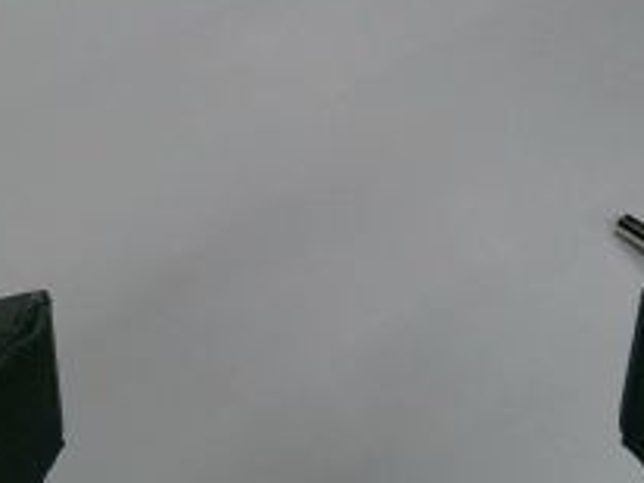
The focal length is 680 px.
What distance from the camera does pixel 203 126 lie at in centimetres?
23.0

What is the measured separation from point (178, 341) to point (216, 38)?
0.424ft

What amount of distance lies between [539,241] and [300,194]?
0.070m

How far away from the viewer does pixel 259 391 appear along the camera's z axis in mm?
171

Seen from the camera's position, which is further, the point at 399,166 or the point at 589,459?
the point at 399,166

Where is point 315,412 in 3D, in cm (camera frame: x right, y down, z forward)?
(-0.2, 4.3, 16.6)

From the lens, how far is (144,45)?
0.259m

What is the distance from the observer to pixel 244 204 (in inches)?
8.21

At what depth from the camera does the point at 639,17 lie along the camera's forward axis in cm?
24.6

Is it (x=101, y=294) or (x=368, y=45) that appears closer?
(x=101, y=294)

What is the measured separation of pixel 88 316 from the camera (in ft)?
0.615

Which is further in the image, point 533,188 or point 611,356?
point 533,188

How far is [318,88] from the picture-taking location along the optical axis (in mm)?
237

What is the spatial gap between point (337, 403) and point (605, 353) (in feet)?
0.219

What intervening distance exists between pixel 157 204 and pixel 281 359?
0.069 m

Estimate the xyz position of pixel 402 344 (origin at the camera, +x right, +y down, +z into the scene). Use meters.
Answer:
(0.020, 0.027, 0.176)

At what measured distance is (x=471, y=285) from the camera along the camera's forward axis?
0.608ft

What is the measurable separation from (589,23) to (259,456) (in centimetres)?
18.7

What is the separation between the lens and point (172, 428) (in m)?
0.166

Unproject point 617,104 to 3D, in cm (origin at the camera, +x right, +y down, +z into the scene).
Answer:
(9.2, -4.2, 22.2)

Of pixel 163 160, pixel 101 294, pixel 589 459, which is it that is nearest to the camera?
pixel 589 459

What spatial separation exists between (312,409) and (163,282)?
60 millimetres

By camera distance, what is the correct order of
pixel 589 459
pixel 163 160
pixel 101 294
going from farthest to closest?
pixel 163 160, pixel 101 294, pixel 589 459
